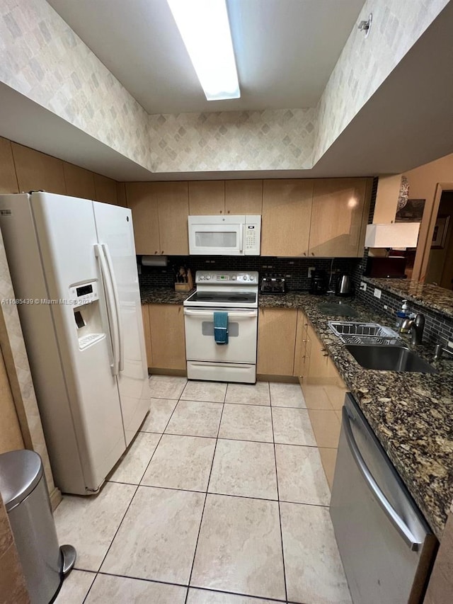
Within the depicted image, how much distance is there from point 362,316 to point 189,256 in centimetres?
203

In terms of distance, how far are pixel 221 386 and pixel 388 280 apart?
193 centimetres

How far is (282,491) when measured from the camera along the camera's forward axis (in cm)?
164

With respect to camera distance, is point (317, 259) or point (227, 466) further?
point (317, 259)

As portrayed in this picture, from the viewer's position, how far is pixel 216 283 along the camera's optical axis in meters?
2.97

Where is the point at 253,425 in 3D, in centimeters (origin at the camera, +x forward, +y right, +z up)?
(220, 23, -105)

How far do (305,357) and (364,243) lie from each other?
1319mm

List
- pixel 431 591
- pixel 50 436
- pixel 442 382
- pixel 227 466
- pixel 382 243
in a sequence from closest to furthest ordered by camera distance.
pixel 431 591 < pixel 442 382 < pixel 50 436 < pixel 227 466 < pixel 382 243

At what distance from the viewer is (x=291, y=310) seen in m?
2.56

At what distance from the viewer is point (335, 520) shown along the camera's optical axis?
1.32 metres

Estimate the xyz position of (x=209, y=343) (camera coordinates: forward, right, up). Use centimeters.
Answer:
(269, -17, -44)

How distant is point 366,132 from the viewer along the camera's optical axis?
4.70ft

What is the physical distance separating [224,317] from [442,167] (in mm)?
3044

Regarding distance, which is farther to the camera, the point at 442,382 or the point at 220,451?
the point at 220,451

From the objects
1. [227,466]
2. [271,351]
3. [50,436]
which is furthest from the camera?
[271,351]

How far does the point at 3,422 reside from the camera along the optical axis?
130 cm

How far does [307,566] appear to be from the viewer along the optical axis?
4.16ft

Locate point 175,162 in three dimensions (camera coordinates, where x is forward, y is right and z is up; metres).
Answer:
(2.36, -0.47, 1.28)

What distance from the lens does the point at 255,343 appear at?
8.72 feet

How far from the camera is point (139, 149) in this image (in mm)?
2125

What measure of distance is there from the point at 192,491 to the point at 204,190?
260 centimetres

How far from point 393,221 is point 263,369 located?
6.37ft

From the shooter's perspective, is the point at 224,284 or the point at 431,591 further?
the point at 224,284
